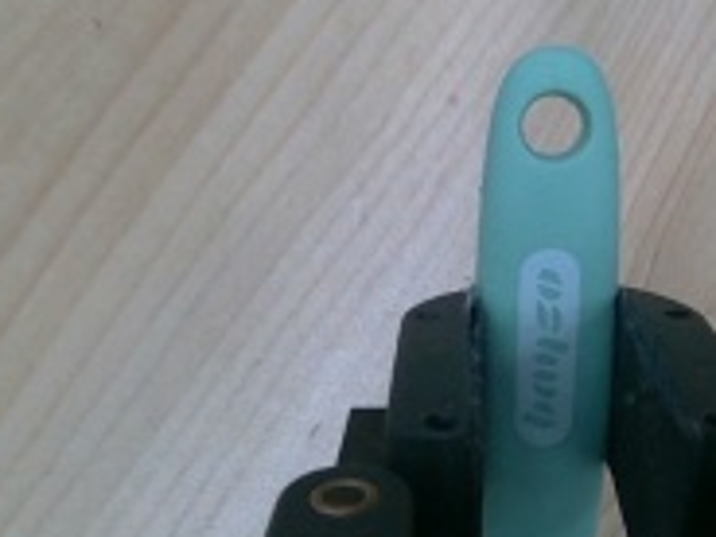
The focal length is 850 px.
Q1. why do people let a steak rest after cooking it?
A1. resting helps the meat hold on to its juices when you cut it.

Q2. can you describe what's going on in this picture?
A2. a black gripper is holding a teal handle-like object with a pale label on it. behind it is a light surface with a wood grain pattern, and the rest of the view is pretty empty.

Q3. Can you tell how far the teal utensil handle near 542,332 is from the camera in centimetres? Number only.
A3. 10.2

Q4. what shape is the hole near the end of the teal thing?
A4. round, like a circle

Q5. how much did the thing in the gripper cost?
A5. can't tell from the photo

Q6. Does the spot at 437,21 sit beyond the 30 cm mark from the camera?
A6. No.

